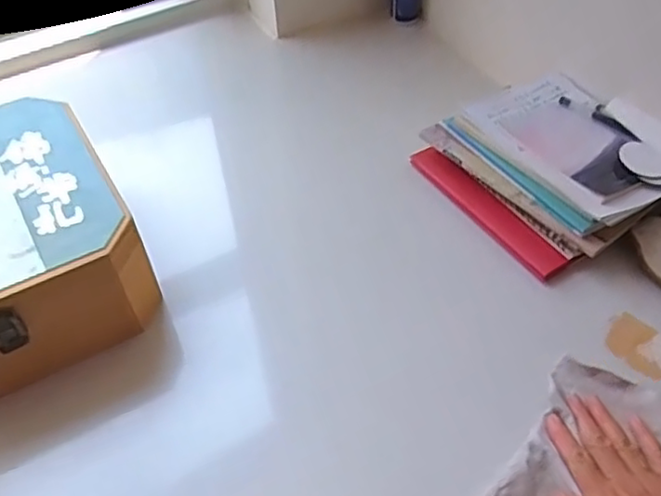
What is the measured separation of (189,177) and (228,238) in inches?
5.44

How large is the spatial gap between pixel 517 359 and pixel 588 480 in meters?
0.594

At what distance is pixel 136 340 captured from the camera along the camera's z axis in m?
0.602

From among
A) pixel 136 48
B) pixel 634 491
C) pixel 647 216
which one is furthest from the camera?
pixel 136 48

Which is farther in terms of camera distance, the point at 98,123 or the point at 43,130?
the point at 98,123

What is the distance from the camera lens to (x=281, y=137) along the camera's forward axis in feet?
3.539

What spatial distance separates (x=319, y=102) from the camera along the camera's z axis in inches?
41.22

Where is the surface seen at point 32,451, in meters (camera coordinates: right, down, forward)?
(-0.268, 0.184, 0.585)

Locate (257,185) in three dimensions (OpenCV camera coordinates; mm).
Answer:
(-123, -105, 1128)

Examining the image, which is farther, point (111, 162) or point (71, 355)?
point (111, 162)

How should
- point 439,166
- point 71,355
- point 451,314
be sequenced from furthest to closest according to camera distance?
point 451,314 > point 439,166 > point 71,355

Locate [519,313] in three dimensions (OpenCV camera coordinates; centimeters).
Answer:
(30.4, 10.5, 103.0)

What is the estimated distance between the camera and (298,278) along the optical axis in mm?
1184

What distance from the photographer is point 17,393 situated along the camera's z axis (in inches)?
22.35

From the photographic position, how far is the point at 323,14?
964 millimetres

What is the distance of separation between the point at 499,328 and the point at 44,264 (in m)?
0.751

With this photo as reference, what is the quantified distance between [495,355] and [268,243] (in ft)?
1.448

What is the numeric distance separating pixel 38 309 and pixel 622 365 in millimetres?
500

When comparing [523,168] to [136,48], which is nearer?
[523,168]

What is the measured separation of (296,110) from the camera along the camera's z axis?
105.5cm

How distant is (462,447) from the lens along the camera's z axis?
117.6 centimetres

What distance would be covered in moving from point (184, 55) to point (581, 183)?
631mm

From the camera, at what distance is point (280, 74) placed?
1.025 meters
